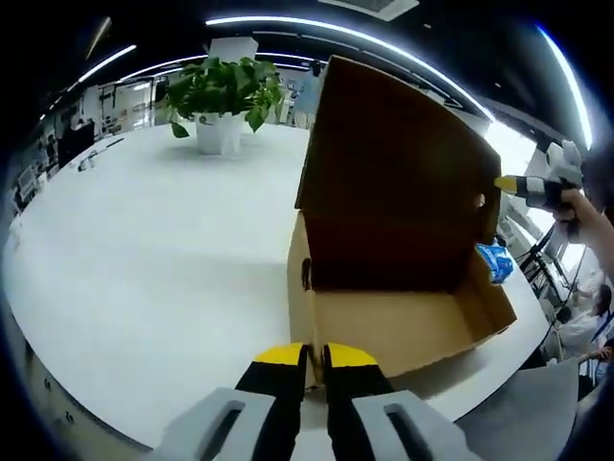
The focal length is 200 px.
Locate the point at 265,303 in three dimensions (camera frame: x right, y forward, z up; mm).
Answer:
(-57, 214, -59)

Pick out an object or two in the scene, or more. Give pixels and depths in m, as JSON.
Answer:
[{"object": "white table", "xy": [163, 250], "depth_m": 0.222}]

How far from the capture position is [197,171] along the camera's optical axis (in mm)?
391

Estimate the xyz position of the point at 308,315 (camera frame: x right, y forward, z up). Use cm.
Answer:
(-0.5, 11.7, -3.9)

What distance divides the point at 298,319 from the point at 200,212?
0.851 ft

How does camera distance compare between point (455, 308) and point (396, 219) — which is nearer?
point (396, 219)

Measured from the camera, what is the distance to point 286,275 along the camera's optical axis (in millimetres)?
250

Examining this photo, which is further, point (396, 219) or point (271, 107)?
point (271, 107)

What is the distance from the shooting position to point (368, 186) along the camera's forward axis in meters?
0.19

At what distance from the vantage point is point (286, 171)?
1.552ft

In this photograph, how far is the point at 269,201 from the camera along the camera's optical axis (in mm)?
360

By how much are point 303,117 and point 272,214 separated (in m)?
2.64

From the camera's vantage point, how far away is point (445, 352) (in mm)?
187

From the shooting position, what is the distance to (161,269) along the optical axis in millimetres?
202

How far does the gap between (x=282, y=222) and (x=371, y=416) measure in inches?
11.99

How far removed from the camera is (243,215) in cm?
31.3

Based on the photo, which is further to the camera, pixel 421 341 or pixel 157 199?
pixel 157 199

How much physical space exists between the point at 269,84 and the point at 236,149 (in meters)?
0.22
